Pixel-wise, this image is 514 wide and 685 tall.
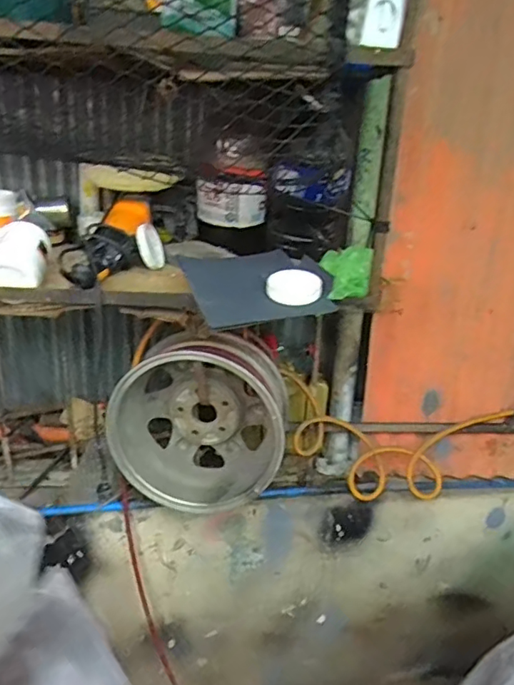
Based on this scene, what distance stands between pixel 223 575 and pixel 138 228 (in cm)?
91.2

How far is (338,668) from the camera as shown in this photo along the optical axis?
5.104 ft

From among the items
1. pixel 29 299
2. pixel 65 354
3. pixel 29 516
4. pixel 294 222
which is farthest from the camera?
pixel 65 354

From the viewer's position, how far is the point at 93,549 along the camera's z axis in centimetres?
136.0

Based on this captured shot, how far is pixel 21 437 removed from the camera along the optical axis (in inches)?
58.66

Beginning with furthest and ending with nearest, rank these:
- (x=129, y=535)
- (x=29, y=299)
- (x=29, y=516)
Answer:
(x=129, y=535) → (x=29, y=299) → (x=29, y=516)

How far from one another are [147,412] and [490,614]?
1.16 metres

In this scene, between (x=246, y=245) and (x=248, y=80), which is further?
(x=246, y=245)

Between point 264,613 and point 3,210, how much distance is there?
1204 millimetres

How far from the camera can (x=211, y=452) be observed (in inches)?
51.95

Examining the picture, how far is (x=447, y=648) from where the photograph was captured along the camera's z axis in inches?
63.37

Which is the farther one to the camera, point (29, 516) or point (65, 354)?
point (65, 354)

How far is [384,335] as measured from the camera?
1.37 m

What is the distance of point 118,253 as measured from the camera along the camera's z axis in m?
1.05

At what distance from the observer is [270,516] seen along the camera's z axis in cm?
136.9

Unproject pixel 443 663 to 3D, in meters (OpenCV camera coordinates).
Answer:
(0.563, 0.967, 1.627)

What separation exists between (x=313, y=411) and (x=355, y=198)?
531mm

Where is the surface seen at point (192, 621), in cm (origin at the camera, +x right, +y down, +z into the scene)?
(-17.3, 74.9, 145.0)

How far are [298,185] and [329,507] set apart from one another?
80.7 cm

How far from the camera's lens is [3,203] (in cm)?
109.1

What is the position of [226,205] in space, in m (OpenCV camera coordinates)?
(-0.068, -0.304, 1.201)

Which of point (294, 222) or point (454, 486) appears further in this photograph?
point (454, 486)

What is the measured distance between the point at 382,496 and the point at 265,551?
33.5 centimetres
